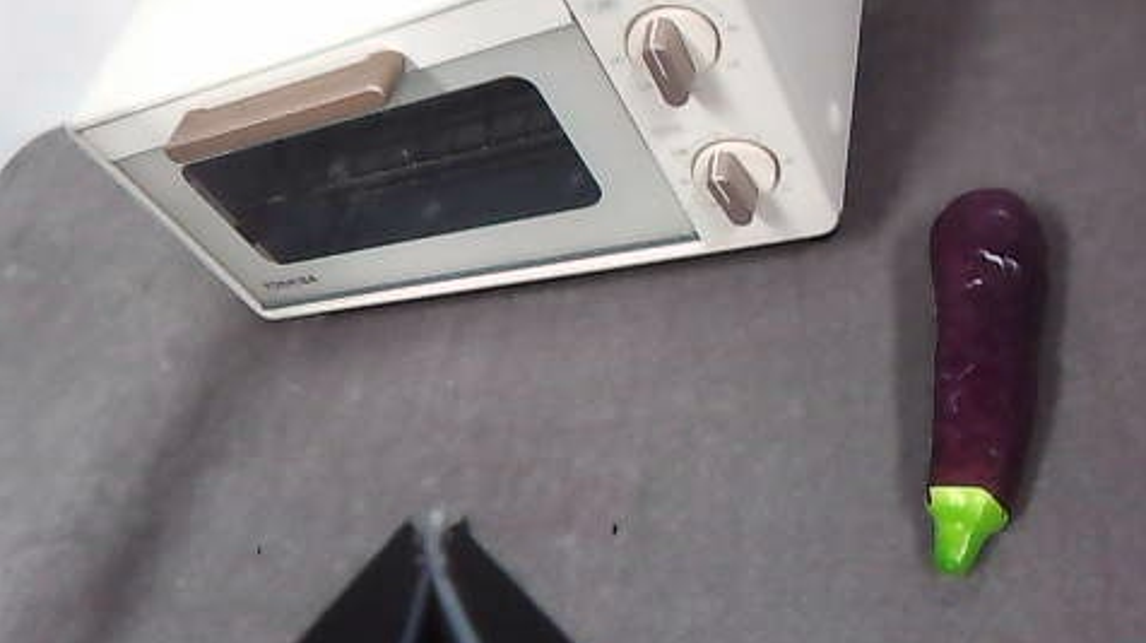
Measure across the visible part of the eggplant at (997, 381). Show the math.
Real size ≈ 3.7 cm
Edge pixels: (936, 381), (1037, 382)
Apparent size = √((1037 − 936)² + (382 − 381)²) = 101 px
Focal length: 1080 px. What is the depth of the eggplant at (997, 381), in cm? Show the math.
Depth = focal length × real size ÷ apparent size = 1080 × 3.7 ÷ 101 = 39.6 cm
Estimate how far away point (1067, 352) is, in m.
0.433
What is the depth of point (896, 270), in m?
0.497
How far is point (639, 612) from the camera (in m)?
0.463
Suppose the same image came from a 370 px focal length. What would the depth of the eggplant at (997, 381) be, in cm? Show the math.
Depth = focal length × real size ÷ apparent size = 370 × 3.7 ÷ 101 = 13.6 cm
